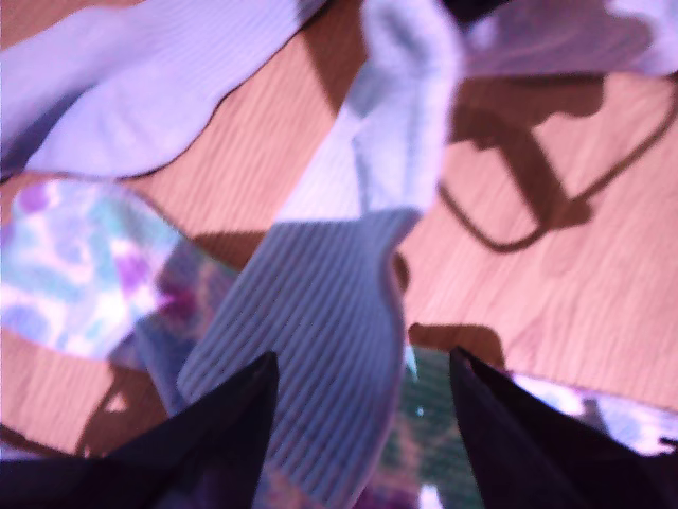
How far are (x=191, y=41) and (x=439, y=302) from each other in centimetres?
16.5

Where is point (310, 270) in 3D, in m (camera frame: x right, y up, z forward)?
(-0.011, -0.003, 0.150)

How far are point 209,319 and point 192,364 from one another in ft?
0.08

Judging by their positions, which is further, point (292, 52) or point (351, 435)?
point (292, 52)

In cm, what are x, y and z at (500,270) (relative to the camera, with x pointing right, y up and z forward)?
(6.0, -0.4, 18.8)

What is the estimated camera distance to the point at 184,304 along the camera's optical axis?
176mm

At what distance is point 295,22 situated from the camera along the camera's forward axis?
22.8cm

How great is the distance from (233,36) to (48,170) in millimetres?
103

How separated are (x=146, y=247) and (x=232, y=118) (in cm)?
7.9

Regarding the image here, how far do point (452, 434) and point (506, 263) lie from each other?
68mm

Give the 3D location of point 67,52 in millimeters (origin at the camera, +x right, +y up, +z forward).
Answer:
(-118, 88, 203)

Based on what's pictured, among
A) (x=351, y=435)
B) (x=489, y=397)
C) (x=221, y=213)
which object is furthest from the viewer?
(x=221, y=213)

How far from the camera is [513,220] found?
0.20m

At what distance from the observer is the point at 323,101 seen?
219 millimetres

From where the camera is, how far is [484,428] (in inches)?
4.16

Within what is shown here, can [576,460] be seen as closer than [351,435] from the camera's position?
Yes

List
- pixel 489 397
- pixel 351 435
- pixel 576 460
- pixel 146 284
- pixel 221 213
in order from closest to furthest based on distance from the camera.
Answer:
pixel 576 460 < pixel 489 397 < pixel 351 435 < pixel 146 284 < pixel 221 213

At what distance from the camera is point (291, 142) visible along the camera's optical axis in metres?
0.21

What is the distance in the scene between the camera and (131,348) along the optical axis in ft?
0.60

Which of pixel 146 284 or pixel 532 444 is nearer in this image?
pixel 532 444

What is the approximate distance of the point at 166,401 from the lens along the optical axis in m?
0.17

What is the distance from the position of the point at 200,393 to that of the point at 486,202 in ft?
0.43

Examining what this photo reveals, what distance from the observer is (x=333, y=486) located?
0.455ft
